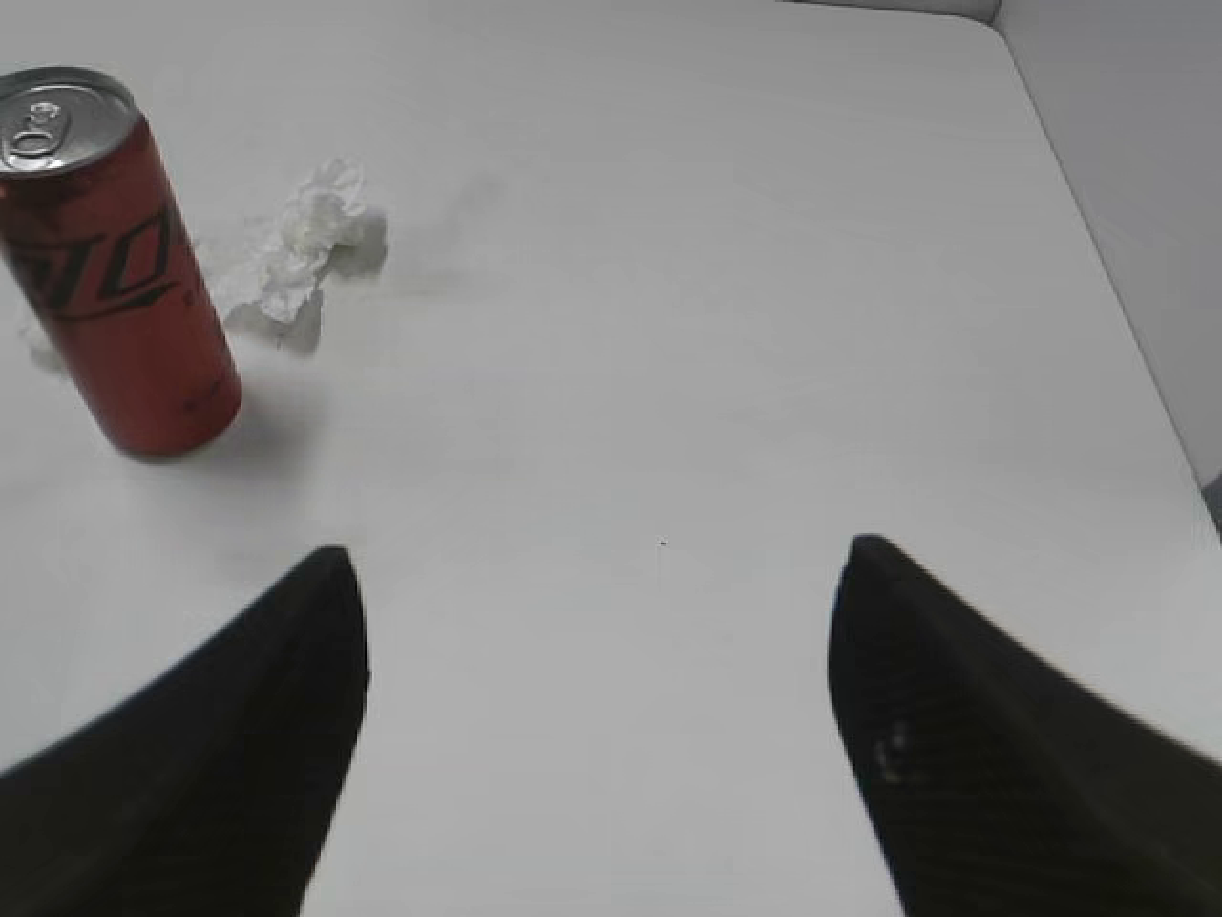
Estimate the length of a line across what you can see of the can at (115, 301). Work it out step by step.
Physical size: about 14.5 cm
Edge pixels: (32, 69), (171, 458)
Size in pixels = sqrt((171 - 32)^2 + (458 - 69)^2) = 413 px
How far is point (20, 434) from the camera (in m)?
0.373
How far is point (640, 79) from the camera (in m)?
0.564
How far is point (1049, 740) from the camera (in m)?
0.076
